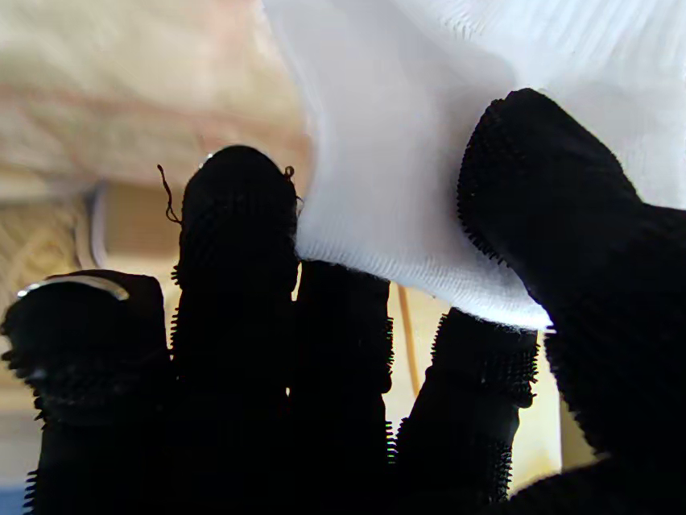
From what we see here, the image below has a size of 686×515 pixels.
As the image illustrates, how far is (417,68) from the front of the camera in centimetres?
10.2

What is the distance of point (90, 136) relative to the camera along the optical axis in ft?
1.088

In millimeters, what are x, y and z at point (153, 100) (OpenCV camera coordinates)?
(-120, -99, 268)

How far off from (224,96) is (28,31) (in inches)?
3.98

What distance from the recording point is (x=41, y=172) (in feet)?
1.411

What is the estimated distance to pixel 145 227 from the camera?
485 millimetres

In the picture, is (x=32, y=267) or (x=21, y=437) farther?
(x=32, y=267)

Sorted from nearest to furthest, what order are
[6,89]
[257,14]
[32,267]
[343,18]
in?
[343,18]
[257,14]
[6,89]
[32,267]

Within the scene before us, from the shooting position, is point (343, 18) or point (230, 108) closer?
point (343, 18)

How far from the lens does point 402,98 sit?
102mm

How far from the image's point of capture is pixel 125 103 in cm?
27.5

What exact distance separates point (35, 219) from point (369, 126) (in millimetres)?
482

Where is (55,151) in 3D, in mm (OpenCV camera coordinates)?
(-254, -94, 370)

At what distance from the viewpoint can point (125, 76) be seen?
241 mm

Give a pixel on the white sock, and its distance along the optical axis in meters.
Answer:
[407, 139], 0.101 meters

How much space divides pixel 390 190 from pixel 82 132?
0.318 metres

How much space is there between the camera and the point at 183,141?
33.4cm

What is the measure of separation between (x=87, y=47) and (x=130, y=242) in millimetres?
297
